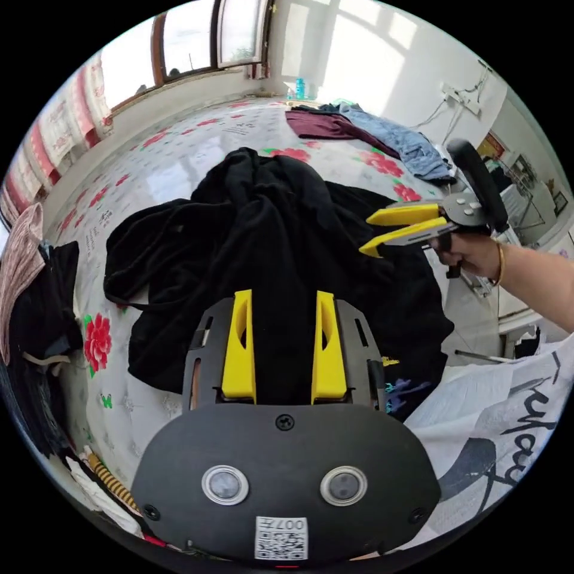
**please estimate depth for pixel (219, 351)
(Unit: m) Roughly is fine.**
0.07 meters.

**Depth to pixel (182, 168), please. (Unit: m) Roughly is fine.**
0.39 meters.

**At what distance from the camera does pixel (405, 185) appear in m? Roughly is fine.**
0.42 meters.

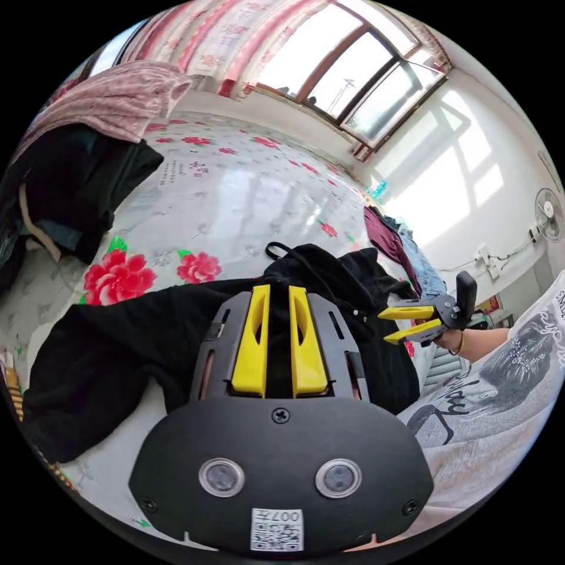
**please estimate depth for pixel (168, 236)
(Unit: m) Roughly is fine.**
0.26 meters.

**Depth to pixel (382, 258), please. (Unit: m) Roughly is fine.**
0.69 meters.

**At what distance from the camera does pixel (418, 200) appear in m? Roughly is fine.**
1.17 meters.

